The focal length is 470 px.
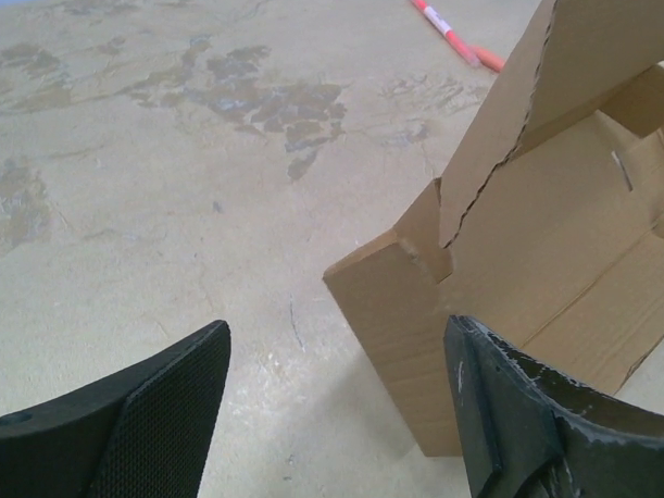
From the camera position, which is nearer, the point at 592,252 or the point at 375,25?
the point at 592,252

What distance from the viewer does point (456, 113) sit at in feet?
1.214

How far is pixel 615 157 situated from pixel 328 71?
0.238m

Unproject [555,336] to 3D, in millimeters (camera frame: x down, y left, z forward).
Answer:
(47, -121, 242)

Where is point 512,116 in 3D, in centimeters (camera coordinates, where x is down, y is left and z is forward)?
(-3.2, -4.4, 11.1)

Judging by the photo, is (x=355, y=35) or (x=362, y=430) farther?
(x=355, y=35)

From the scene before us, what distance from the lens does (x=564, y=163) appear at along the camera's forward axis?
265mm

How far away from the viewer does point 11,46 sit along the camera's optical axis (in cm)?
40.8

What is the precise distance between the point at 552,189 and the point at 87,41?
15.70 inches

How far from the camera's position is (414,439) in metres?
0.216

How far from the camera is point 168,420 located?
10.2 centimetres

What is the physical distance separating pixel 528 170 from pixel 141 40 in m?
0.353

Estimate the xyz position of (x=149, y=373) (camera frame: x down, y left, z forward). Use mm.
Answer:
(26, 37, 99)

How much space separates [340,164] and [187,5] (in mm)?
265

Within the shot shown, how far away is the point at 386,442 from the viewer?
215mm

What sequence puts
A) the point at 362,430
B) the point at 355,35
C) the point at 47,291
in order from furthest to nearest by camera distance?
1. the point at 355,35
2. the point at 47,291
3. the point at 362,430

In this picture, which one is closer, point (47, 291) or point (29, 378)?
point (29, 378)

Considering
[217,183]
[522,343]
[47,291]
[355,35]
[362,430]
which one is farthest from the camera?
[355,35]

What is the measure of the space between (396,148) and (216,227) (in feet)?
0.465

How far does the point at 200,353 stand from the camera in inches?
4.77

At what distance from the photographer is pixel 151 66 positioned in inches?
15.60

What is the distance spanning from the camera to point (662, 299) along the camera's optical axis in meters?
0.255

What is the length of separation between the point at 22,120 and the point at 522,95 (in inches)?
14.26
